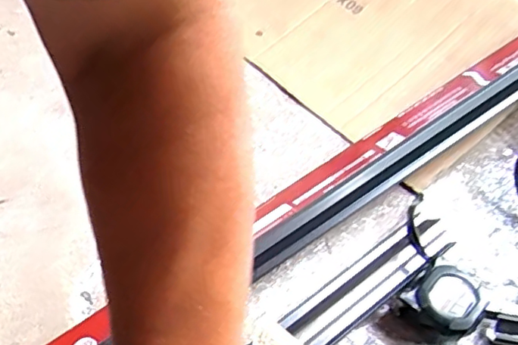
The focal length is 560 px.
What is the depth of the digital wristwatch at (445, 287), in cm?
52.2
